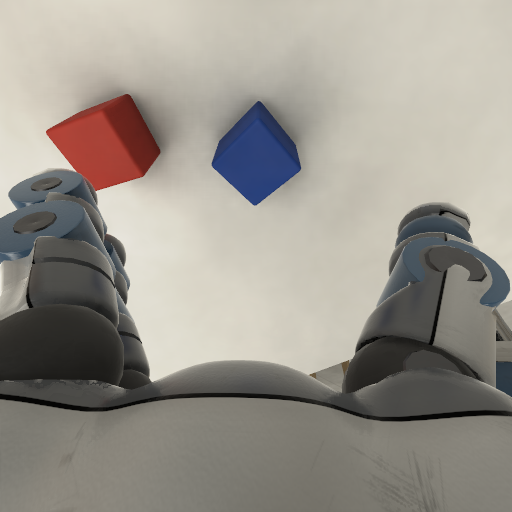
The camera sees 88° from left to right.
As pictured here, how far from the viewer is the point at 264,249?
23.1 centimetres

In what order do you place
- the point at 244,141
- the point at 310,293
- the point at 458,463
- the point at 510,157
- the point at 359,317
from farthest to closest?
the point at 359,317 → the point at 310,293 → the point at 510,157 → the point at 244,141 → the point at 458,463

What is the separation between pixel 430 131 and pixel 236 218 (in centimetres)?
14.0

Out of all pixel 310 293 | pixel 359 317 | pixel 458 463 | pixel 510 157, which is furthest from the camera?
pixel 359 317

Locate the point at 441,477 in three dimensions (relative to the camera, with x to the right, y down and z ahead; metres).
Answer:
(0.023, 0.027, 0.032)

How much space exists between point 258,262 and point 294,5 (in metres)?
0.172

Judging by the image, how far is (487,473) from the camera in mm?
32

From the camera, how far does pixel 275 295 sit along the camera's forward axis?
27.4cm

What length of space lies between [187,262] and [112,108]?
0.451 feet

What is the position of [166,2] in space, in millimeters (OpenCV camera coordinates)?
(-43, -121, 126)

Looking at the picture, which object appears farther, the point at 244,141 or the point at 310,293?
the point at 310,293

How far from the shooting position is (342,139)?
167 mm

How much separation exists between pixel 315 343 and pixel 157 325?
19.8 cm

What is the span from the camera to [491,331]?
6.2 cm

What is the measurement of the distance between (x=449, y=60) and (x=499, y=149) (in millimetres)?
71

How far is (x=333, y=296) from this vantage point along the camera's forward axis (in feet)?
0.897

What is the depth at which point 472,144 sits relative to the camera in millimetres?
168

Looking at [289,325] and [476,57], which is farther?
[289,325]

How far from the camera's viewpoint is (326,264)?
0.242 metres

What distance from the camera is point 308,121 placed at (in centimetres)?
16.0

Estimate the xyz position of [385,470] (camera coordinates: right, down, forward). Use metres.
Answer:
(0.015, 0.025, 0.031)

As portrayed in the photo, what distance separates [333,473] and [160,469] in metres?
0.018

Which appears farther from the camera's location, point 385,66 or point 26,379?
point 385,66
